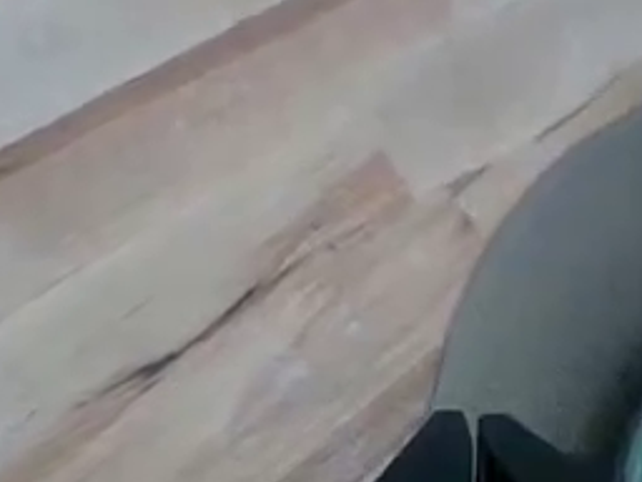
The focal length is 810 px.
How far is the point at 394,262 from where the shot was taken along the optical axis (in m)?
0.29

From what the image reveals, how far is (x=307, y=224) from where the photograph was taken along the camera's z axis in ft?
0.92

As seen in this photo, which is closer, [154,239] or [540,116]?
[154,239]

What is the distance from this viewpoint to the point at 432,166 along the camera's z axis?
0.984 feet

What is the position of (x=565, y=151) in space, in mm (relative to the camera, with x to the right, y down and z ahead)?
(97, -35, 318)

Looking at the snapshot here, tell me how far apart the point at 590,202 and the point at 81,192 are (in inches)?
7.37

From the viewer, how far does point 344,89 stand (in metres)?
0.30

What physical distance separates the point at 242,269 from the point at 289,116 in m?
0.06

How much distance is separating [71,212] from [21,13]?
6.7 cm

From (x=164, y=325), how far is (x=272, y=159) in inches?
2.67

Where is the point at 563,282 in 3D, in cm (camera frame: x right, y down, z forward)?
(9.2, 1.6, 30.1)

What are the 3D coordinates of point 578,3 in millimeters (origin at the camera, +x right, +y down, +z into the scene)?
(109, -99, 341)

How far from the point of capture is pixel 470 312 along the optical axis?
11.30 inches

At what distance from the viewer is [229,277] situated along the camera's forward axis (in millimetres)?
269

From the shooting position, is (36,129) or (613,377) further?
(613,377)

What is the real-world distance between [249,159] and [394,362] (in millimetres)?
85

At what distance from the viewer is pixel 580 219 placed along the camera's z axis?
1.019 feet

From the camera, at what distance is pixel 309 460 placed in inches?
10.17

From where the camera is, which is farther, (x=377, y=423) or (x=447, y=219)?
(x=447, y=219)

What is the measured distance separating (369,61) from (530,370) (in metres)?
0.13

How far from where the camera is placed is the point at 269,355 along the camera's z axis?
0.27m
